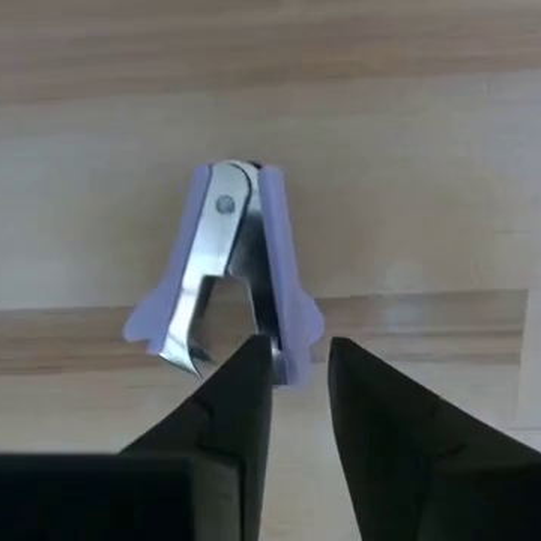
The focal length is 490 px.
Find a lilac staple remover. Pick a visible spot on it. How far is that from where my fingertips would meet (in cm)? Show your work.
Where the fingertips would meet: pixel (301, 355), depth: about 10.9 cm
Lilac staple remover: pixel (235, 241), depth: about 11.3 cm
Ahead = object depth - fingertip depth = 11.3 - 10.9 = 0.4 cm
Right of the fingertips: about -1.5 cm
Down from the fingertips: about -2.6 cm
Distance = sqrt(ahead^2 + right^2 + down^2) = sqrt(0.4^2 + (-1.5)^2 + (-2.6)^2) = 3.0 cm
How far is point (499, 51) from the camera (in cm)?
11.1
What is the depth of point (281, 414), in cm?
14.1
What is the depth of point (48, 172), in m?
0.122
